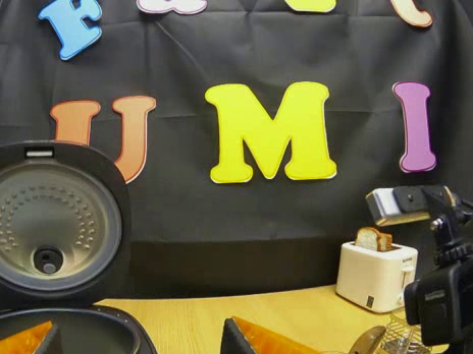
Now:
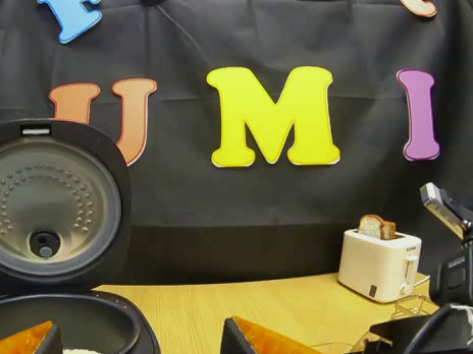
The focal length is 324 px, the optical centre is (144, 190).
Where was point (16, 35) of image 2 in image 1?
[18, 51]
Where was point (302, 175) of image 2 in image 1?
[299, 190]
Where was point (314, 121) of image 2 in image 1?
[311, 136]
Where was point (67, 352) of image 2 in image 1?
out of view
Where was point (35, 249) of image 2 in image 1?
[38, 266]
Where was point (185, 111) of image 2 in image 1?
[183, 128]
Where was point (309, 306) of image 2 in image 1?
[307, 317]
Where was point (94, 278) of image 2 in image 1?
[96, 293]
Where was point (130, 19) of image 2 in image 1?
[130, 36]
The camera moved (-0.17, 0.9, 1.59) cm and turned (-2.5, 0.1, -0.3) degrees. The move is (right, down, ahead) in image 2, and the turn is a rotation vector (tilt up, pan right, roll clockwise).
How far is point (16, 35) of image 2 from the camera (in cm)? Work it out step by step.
Same point in image 1: (18, 51)
Lens distortion: too large to triangulate
Depth ≈ 88.4 cm
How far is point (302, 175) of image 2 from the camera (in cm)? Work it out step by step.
Same point in image 1: (299, 190)
Lens distortion: too large to triangulate
Depth ≈ 72.2 cm
